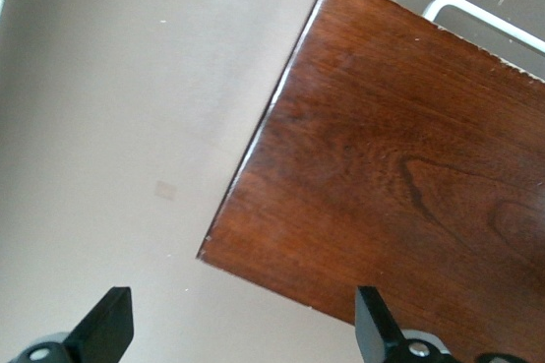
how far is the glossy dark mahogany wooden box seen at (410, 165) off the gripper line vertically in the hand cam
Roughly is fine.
Up by 4 centimetres.

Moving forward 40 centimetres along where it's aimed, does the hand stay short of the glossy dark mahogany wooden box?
No.

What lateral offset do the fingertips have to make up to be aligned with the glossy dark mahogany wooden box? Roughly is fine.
Right by 12 centimetres.

